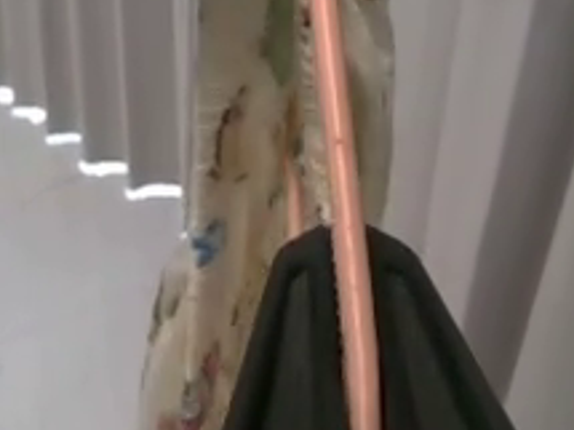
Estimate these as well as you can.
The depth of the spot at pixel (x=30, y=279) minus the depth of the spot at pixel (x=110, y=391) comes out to 0.9ft.
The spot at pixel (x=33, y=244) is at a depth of 6.5ft.
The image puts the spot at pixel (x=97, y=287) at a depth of 6.0ft.
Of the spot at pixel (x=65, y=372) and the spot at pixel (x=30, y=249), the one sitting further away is the spot at pixel (x=30, y=249).
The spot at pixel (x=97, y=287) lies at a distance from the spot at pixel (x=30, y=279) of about 0.5ft.
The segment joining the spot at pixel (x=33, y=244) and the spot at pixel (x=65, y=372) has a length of 1.5ft.
